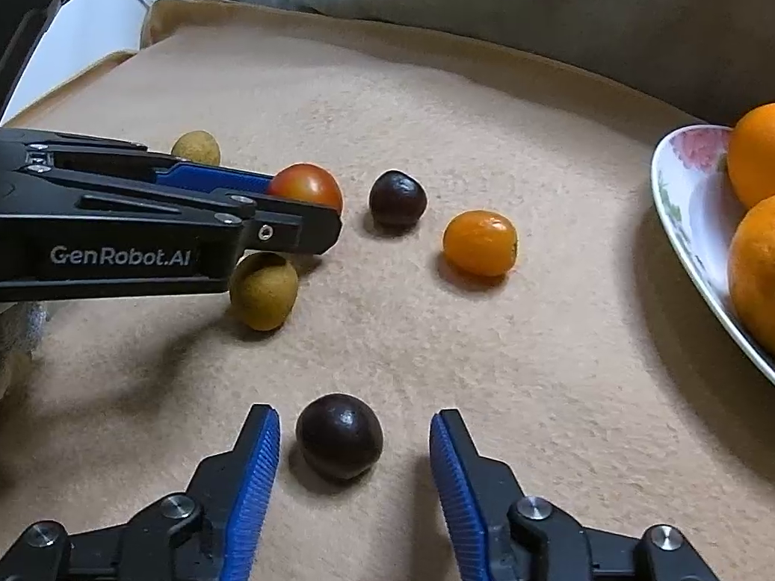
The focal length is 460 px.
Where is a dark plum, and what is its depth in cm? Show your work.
Position in the image: (337, 434)
Opposite edges: (317, 399), (361, 475)
Apparent size = sqrt((361 - 317)^2 + (475 - 399)^2) = 88 px
Physical size ≈ 2.4 cm
Distance from the camera = focal length * physical size / apparent size = 460 * 2.4 / 88 = 12.5 cm
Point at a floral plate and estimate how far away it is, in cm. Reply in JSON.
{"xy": [681, 204], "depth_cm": 15.8}
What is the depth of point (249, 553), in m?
0.08
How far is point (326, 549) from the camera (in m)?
0.11
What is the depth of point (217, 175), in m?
0.17
